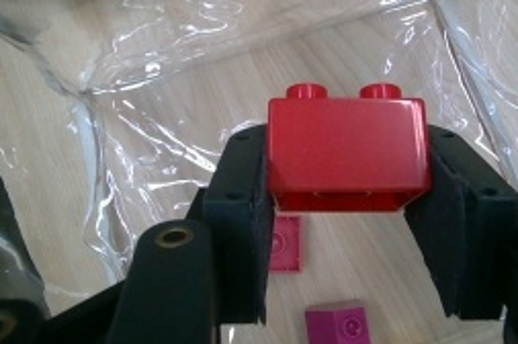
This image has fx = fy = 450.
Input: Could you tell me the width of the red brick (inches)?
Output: 1.3 inches
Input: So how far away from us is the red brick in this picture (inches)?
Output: 3.6 inches
